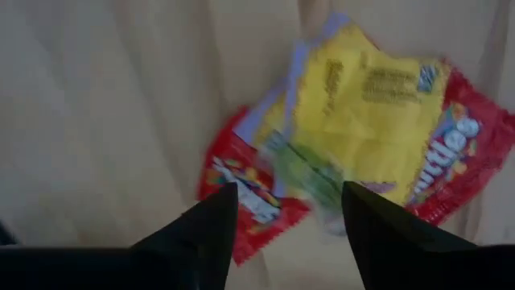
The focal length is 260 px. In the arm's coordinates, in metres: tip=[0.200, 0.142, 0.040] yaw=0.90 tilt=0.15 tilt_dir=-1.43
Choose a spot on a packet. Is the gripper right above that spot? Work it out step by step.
Packet: at (472, 139)
Spot straight below the gripper: (286, 159)
Offset right in the image ≈ 0.093 m
Offset up in the image ≈ 0.010 m
Image right, in the arm's axes = (cos(yaw), sin(yaw)) = (cos(0.90), sin(0.90)) = (0.622, 0.783)
Image up, in the arm's axes = (-sin(yaw), cos(yaw)) = (-0.783, 0.622)
Move = offset right · image right + offset up · image up = 0.093 · (0.622, 0.783) + 0.010 · (-0.783, 0.622) = (0.050, 0.079) m
Target = tip + move = (0.200, 0.142) + (0.050, 0.079) = (0.250, 0.221) m
Distance to move = √(0.050² + 0.079²) = 0.093 m
Lined up (within 0.02 m)? 0.093 ≥ 0.02, so no
